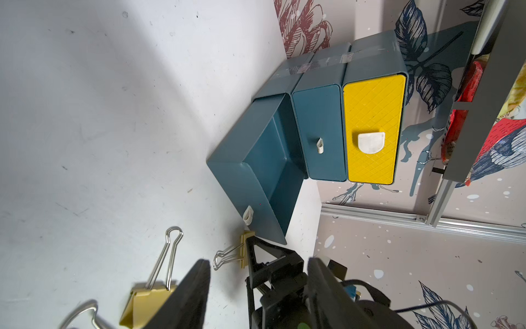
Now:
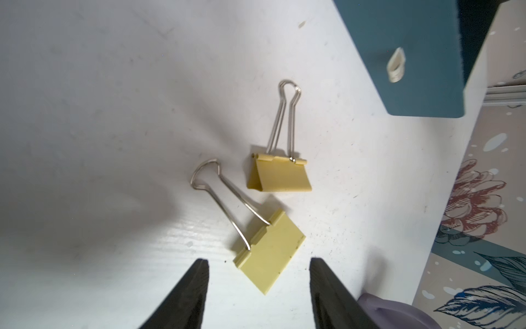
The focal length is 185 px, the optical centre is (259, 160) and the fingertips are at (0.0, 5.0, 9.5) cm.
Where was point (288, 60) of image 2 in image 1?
[177, 213]
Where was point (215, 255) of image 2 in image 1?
out of view
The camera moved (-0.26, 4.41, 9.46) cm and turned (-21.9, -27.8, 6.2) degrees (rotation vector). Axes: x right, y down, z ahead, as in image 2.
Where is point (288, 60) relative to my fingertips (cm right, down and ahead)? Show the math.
Same point in image 1: (177, 213)
Lens distortion: small, but non-square pixels can throw off triangulation
Depth by eye ≈ 14.0 cm
Right of the camera ≈ 2.2 cm
Down from the camera ≈ -7.1 cm
Offset = (right, down, depth) − fingertips = (2.2, -7.1, 14.0) − (0.0, 5.0, 9.5) = (2.2, -12.1, 4.5) cm
If I closed now, would that point be between the fingertips? no
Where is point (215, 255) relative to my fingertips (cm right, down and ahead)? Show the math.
Same point in image 1: out of view, so can't triangulate
Depth by eye ≈ 13.4 cm
Right of the camera ≈ -3.2 cm
Down from the camera ≈ 6.4 cm
Offset = (right, down, depth) − fingertips = (-3.2, 6.4, 13.4) − (0.0, 5.0, 9.5) = (-3.2, 1.4, 3.9) cm
If I closed now, would that point be between the fingertips? no
